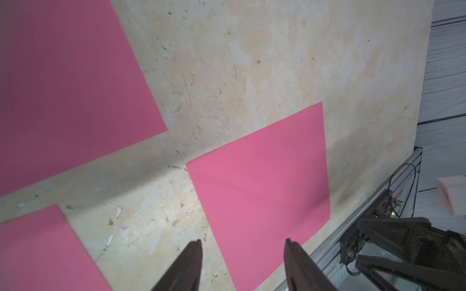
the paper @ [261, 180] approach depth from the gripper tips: 0.09 m
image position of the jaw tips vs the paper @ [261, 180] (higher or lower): lower
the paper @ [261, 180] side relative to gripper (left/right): right
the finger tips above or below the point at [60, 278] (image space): above
